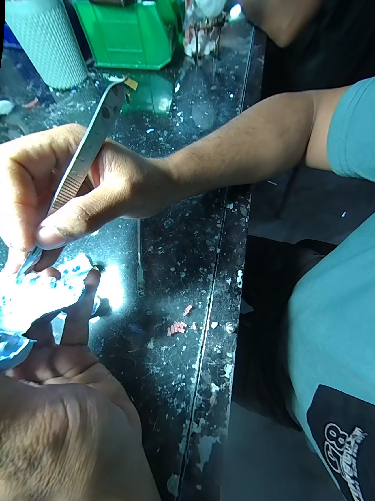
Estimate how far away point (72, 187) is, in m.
0.116
